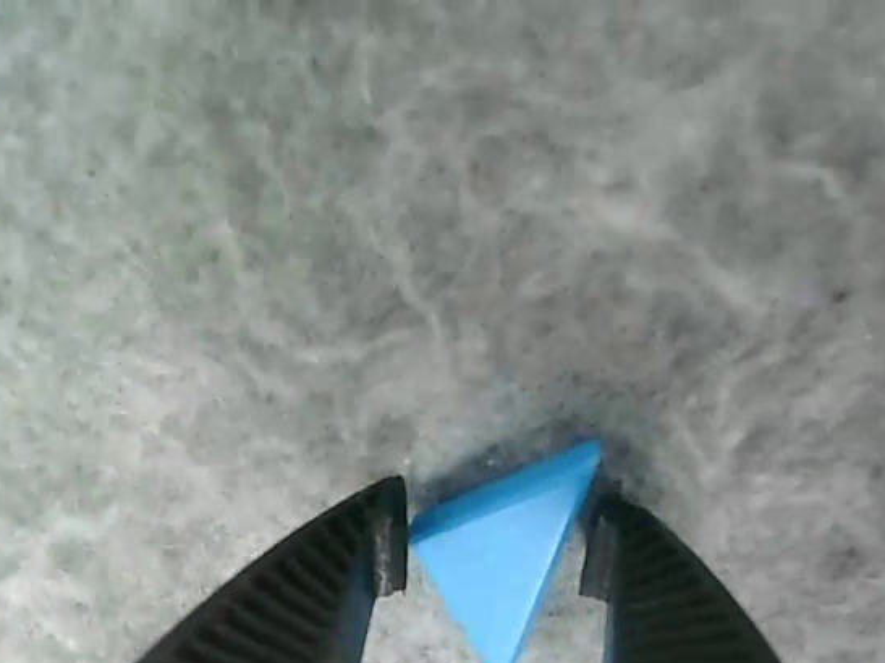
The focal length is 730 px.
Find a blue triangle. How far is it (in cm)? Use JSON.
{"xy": [503, 558], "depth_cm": 11.4}
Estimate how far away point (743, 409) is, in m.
0.110
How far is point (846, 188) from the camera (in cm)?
9.6
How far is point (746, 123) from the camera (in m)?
0.095
